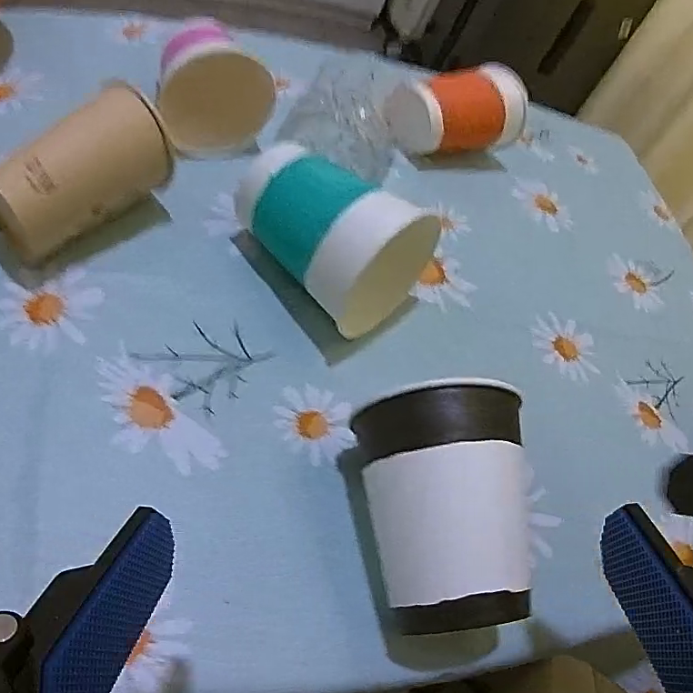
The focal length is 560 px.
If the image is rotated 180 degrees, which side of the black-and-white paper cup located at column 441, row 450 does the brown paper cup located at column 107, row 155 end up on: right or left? right
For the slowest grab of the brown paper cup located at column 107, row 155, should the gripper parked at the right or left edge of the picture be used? right
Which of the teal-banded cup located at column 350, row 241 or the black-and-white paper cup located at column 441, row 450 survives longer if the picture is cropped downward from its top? the black-and-white paper cup
